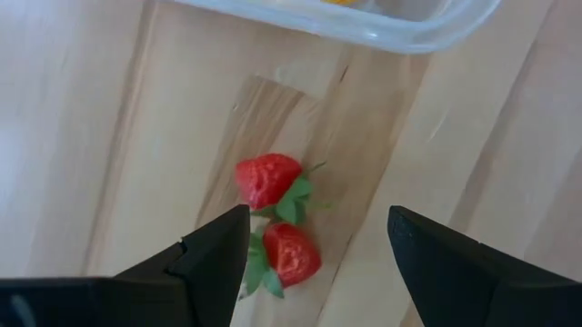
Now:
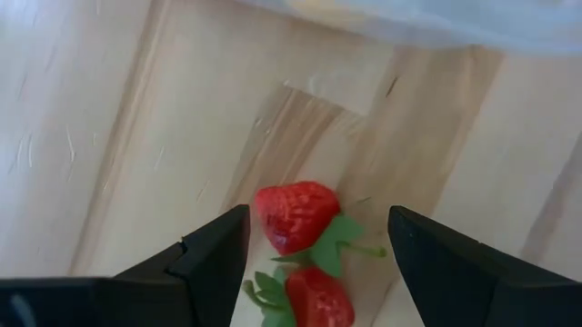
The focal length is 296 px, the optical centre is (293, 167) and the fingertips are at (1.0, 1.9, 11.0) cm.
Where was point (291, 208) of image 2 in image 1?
[259, 174]
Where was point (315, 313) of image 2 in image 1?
[283, 257]
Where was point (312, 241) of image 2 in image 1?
[277, 198]
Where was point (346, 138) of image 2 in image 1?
[308, 117]
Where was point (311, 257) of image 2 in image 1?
[276, 210]
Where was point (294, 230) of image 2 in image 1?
[262, 190]
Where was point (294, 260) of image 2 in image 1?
[263, 213]
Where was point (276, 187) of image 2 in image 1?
[251, 159]
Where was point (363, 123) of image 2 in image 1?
[321, 105]
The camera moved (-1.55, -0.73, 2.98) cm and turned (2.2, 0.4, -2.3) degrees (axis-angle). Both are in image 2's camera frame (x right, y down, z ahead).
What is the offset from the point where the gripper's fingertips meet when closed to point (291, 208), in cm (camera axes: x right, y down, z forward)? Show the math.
Match in image 1: (259, 174)
Lens distortion: small
Corrected for the turn = (259, 174) rotated by (-2.2, -0.4, 2.3) degrees = (256, 184)
Shift in x = 256 − 291 = -35 px
Pixels from centre = 256 − 293 = -37 px
Depth = (focal length × move right − pixels from centre × move ahead) / shift = (296 × (-1.55) − (-37) × 2.98) / (-35) = (-458.8 − (-110.26)) / (-35) = -348.54 / (-35) = 10.0 cm
Right of the camera = (x − centre x) × depth / focal length = (291 − 293) × 10.0 / 296 = -0.1 cm
Down from the camera = (y − centre y) × depth / focal length = (208 − 167) × 10.0 / 296 = 1.4 cm
From the fingertips = (right, down, depth) − fingertips = (-0.1, 1.4, 10.0) − (1.0, 1.9, 11.0) = (-1.1, -0.5, -1.0) cm
Between the fingers? yes
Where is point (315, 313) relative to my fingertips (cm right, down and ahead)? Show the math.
Match in image 1: (283, 257)
Lens distortion: small
Corrected for the turn = (283, 257) rotated by (-2.2, -0.4, 2.3) degrees = (277, 269)
Shift in y = 269 − 313 = -44 px
Pixels from centre = 269 − 167 = 102 px
Depth = (focal length × move down − pixels from centre × move ahead) / shift = (296 × (-0.73) − 102 × 2.98) / (-44) = (-216.08 − 303.96) / (-44) = -520.04 / (-44) = 11.8 cm
Right of the camera = (x − centre x) × depth / focal length = (315 − 293) × 11.8 / 296 = 0.9 cm
Down from the camera = (y − centre y) × depth / focal length = (313 − 167) × 11.8 / 296 = 5.8 cm
From the fingertips = (right, down, depth) − fingertips = (0.9, 5.8, 11.8) − (1.0, 1.9, 11.0) = (-0.1, 3.9, 0.8) cm
Between the fingers? no
